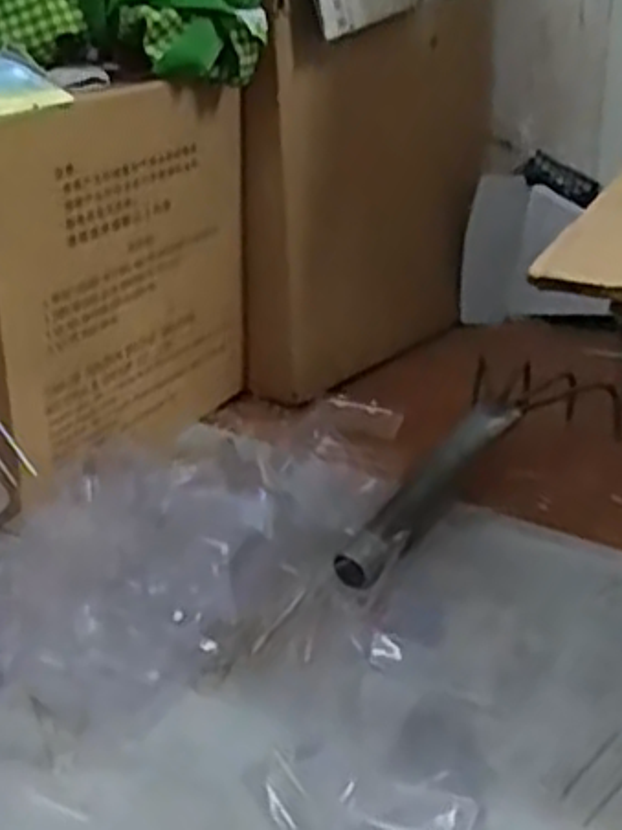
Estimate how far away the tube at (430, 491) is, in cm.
68.6
